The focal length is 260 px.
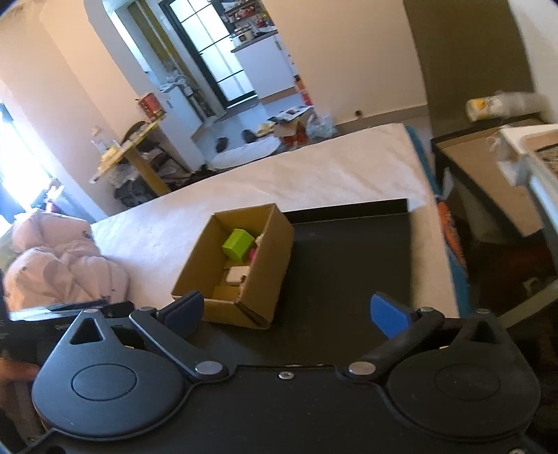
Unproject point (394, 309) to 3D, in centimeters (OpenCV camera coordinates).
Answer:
(4.3, 3.1, 9.6)

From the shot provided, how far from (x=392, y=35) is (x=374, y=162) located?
1.103 metres

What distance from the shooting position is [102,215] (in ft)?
5.341

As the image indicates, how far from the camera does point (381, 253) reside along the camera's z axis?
393 millimetres

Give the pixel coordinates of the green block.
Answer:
[238, 244]

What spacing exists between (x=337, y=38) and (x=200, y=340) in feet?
4.890

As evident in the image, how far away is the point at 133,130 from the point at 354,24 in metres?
1.697

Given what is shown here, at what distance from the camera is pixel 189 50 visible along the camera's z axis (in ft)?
8.464

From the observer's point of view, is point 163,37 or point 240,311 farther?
point 163,37

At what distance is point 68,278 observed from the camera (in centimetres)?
45.8

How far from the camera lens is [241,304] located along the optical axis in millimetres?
329

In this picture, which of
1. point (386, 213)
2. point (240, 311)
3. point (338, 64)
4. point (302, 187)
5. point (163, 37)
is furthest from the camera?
point (163, 37)

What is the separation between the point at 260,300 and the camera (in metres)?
0.361

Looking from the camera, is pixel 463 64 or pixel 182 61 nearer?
pixel 463 64

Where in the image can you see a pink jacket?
(59, 265)

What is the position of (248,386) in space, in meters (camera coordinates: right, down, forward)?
(-0.009, 0.035, 0.051)

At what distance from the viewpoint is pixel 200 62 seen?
2717mm

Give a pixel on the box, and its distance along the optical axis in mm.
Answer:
(258, 279), 367 mm

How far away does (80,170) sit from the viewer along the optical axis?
141.3 cm

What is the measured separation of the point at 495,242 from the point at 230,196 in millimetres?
648
